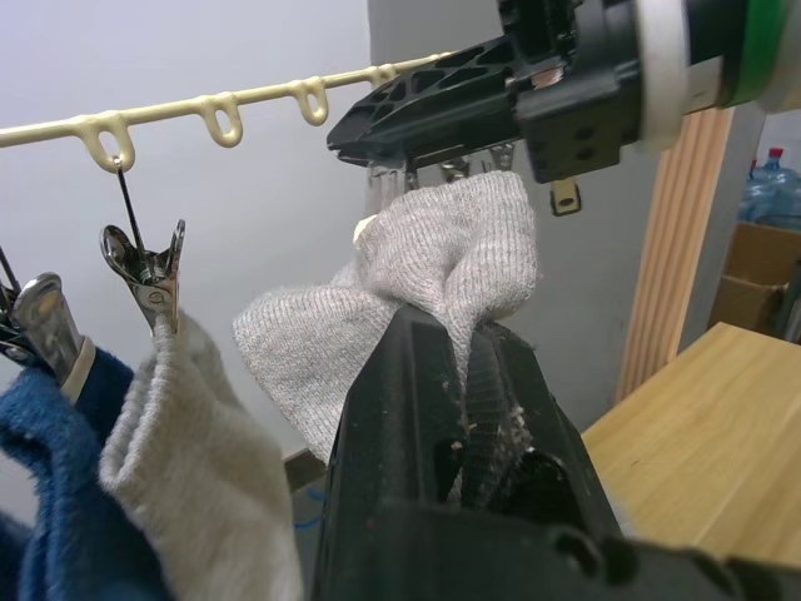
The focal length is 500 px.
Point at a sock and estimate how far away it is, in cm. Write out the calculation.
Position in the image: (448, 251)
Edge pixels: (275, 401), (534, 217)
Apparent size = sqrt((534 - 275)^2 + (401 - 217)^2) = 318 px
Actual size ≈ 7.1 cm
Depth = focal length * actual size / apparent size = 500 * 7.1 / 318 = 11.2 cm
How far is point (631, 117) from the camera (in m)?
0.138
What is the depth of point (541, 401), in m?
0.070
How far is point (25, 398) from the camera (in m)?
0.130
